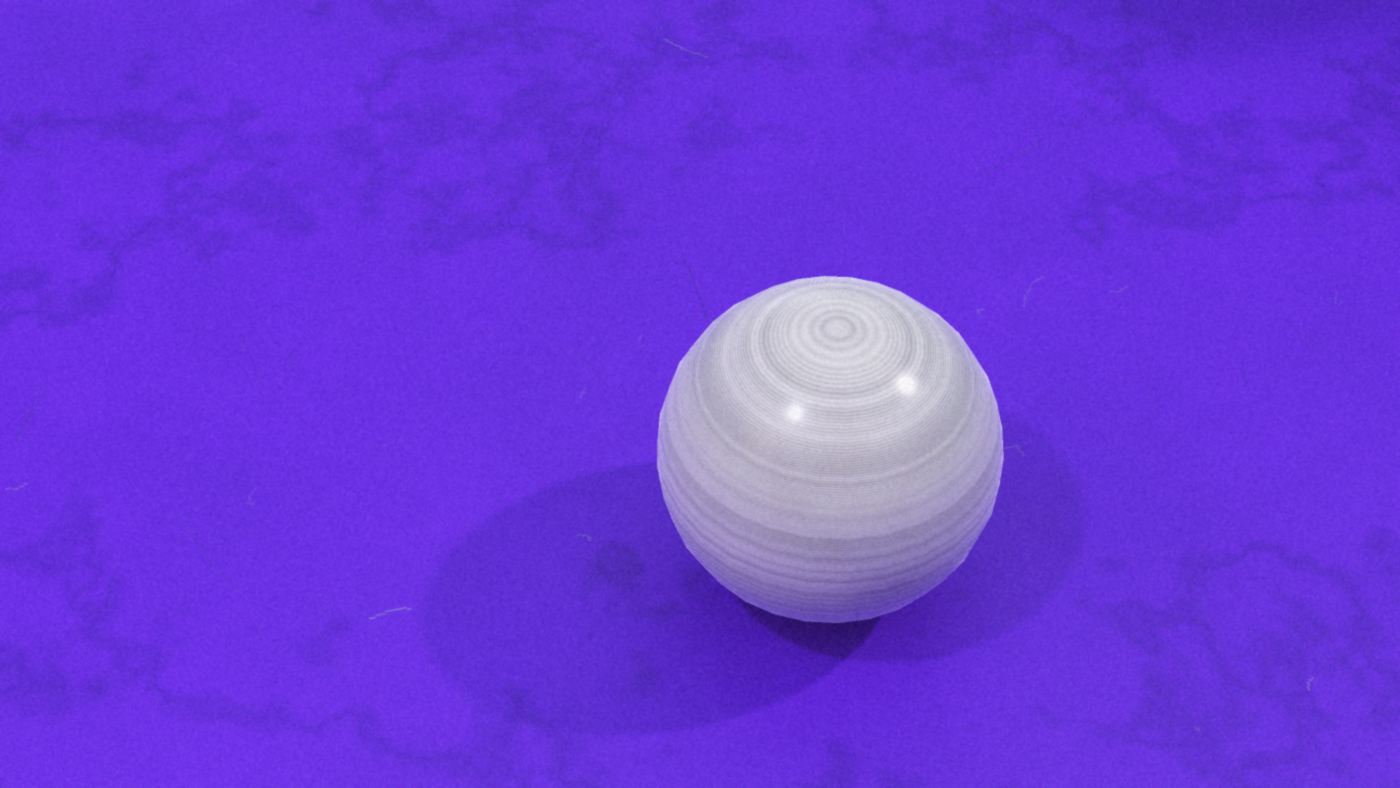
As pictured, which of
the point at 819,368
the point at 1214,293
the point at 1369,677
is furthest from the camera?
the point at 1214,293

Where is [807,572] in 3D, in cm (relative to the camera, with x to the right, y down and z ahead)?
(2.0, 3.3, 40.7)

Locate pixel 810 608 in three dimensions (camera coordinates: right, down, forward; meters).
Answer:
(0.021, 0.040, 0.417)

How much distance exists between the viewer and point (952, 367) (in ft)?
1.35

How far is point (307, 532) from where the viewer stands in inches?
18.12

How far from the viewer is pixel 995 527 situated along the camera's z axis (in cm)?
46.2

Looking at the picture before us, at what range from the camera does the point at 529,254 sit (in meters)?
0.52

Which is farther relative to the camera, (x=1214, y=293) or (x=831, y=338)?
(x=1214, y=293)

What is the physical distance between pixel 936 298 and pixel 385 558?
0.461 feet

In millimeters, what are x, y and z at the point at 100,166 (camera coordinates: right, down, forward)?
(-144, -55, 537)

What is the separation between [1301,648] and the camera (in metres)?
0.44

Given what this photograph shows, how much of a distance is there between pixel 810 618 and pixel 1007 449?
0.08 m

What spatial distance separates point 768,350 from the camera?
0.41m

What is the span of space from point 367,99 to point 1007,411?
18.2 cm

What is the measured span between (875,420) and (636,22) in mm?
209

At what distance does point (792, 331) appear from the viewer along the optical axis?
40.8 cm

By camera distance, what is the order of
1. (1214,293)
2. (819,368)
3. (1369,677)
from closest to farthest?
(819,368), (1369,677), (1214,293)

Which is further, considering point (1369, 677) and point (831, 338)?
point (1369, 677)

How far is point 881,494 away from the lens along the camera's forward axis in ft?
1.31

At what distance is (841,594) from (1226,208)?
174mm

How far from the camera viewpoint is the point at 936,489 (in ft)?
1.33

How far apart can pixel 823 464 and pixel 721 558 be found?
31mm
